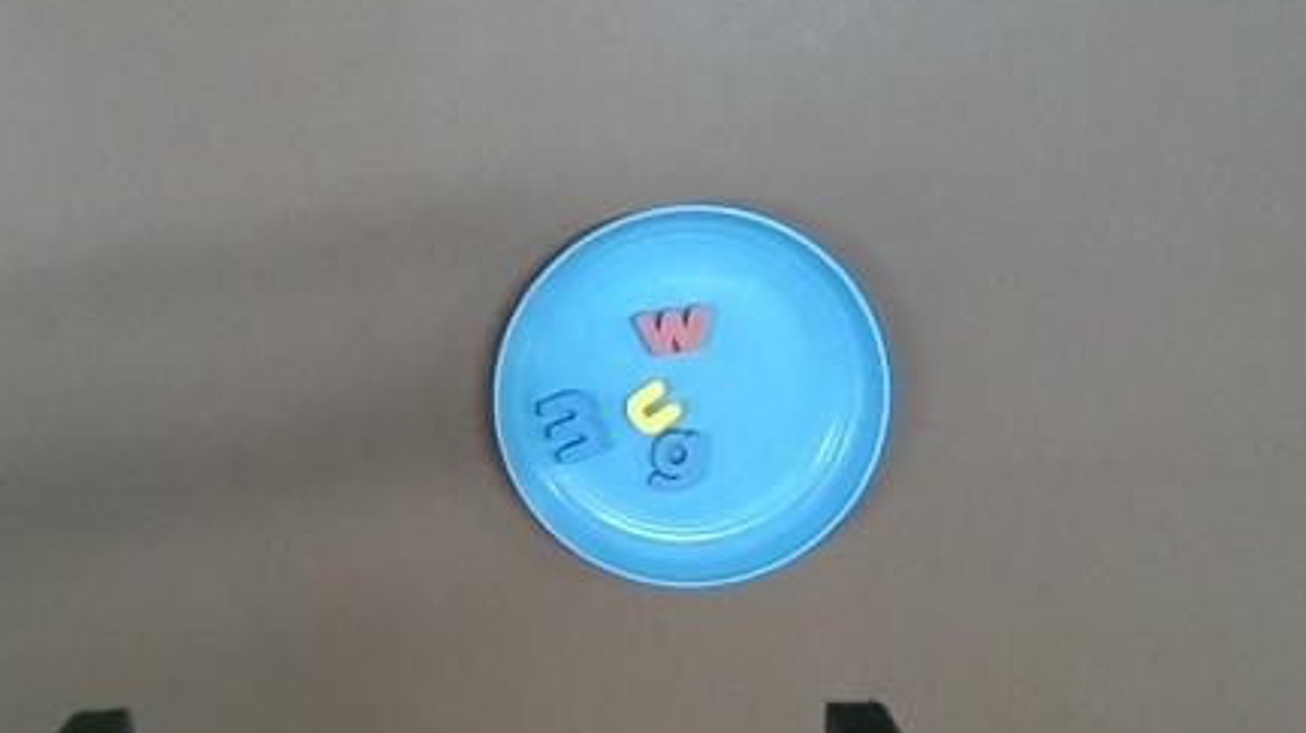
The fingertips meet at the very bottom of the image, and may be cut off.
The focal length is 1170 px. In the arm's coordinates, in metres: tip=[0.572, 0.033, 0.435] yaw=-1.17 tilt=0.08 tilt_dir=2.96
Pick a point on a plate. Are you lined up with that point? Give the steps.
Plate: pixel (692, 369)
Going straight down, the gripper lands at: (567, 263)
Gap right in the image ≈ 0.062 m
Gap up in the image ≈ -0.058 m
Image right, in the arm's axes = (cos(yaw), sin(yaw)) = (cos(-1.17), sin(-1.17)) = (0.390, -0.921)
Image up, in the arm's axes = (-sin(yaw), cos(yaw)) = (0.921, 0.390)
Move = gap right × image right + gap up × image up = 0.062 × (0.390, -0.921) + (-0.058) × (0.921, 0.390) = (-0.029, -0.080) m
New position = tip + move = (0.572, 0.033) + (-0.029, -0.080) = (0.543, -0.047) m
Length of the move = √((-0.029)² + (-0.080)²) = 0.085 m
Lined up (within 0.02 m)? 0.085 ≥ 0.02, so no
